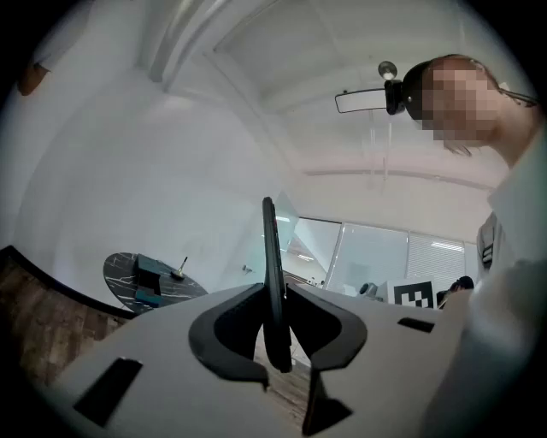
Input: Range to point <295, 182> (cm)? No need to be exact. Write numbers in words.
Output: Two hundred seventy-nine centimetres
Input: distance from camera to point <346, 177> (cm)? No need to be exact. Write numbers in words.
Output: Two hundred forty-seven centimetres
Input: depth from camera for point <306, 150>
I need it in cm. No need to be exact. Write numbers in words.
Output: Two hundred forty centimetres
